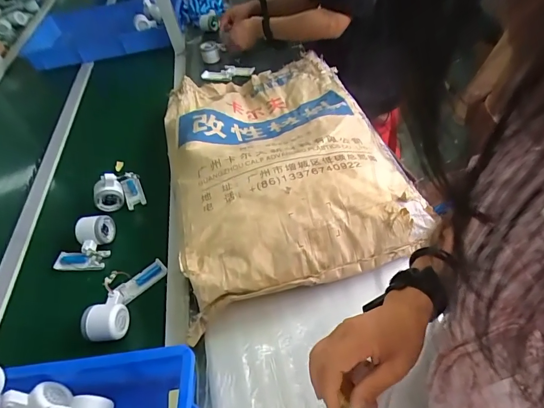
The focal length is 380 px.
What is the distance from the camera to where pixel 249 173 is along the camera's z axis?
69.1 cm

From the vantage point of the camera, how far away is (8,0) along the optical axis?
6.436 feet

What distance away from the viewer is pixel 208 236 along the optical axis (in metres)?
0.638

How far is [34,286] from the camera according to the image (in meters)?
0.739

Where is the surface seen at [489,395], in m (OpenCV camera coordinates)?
(0.166, 0.147, 0.276)

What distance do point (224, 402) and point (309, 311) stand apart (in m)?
0.181

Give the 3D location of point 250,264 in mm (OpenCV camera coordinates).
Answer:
(-32, 95, 598)

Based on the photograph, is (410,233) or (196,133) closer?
(410,233)

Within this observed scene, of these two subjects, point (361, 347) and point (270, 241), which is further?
point (270, 241)

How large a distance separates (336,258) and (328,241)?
33mm

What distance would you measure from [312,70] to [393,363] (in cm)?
89.5

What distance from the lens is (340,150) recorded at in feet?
2.374

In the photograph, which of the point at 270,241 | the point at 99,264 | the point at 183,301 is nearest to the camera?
the point at 270,241

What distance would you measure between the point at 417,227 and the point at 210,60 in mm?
959

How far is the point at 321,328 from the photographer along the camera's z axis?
60.0cm

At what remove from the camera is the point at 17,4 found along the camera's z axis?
6.393 ft

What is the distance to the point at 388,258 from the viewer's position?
0.627 meters

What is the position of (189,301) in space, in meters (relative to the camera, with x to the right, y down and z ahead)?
(-0.144, 0.172, 0.677)

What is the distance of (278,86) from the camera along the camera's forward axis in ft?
3.578

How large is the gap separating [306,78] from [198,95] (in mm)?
299

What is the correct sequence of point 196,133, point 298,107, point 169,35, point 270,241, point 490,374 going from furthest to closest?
point 169,35 > point 298,107 > point 196,133 > point 270,241 > point 490,374

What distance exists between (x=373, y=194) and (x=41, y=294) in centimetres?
63.6

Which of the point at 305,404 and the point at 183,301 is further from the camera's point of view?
the point at 183,301
